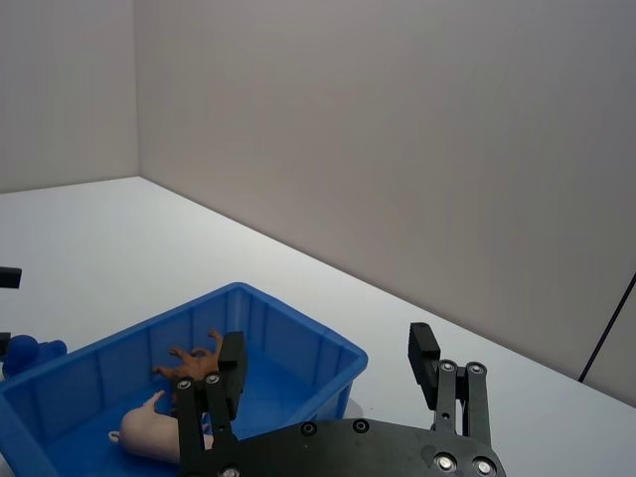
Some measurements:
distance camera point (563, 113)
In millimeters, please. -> 411 millimeters.
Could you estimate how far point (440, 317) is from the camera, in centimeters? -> 56.7 centimeters.
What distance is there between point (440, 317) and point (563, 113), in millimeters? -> 303 millimeters.
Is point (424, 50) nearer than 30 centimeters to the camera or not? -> Nope.
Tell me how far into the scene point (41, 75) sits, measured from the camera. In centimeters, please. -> 73.3 centimeters.
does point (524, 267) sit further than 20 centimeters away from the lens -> Yep.
